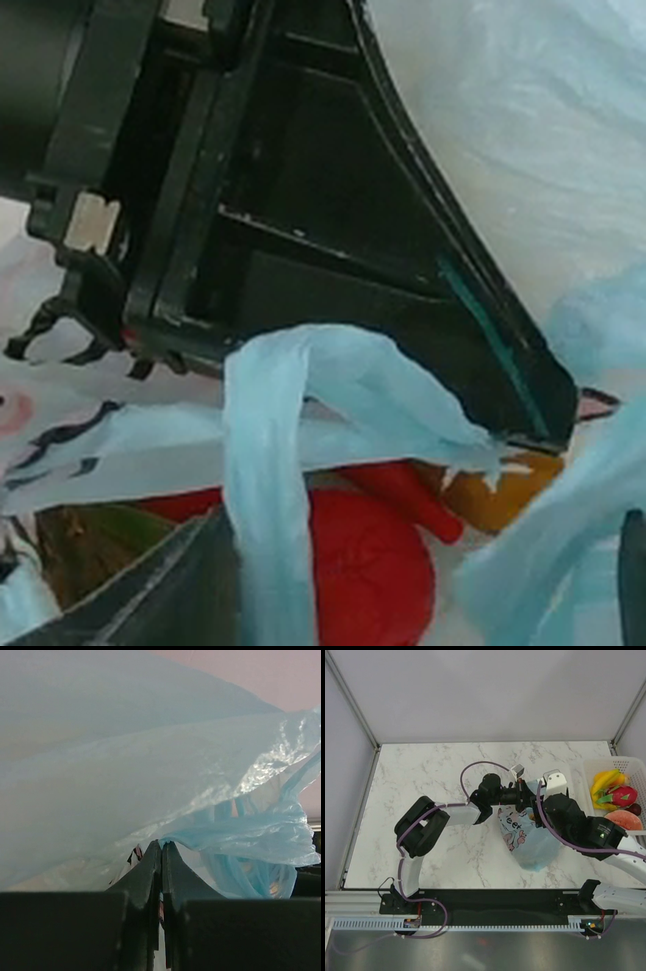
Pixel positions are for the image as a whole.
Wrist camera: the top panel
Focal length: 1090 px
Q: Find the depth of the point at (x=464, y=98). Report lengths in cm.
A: It's about 23.0 centimeters away.
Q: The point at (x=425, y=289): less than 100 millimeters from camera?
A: No.
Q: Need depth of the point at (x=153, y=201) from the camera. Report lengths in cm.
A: Close to 19.9 centimeters.
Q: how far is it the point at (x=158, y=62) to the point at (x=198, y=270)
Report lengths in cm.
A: Straight line: 3.6 centimeters.
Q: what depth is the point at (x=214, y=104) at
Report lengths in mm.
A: Its depth is about 199 millimeters.
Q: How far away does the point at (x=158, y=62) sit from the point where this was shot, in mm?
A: About 194 millimeters.
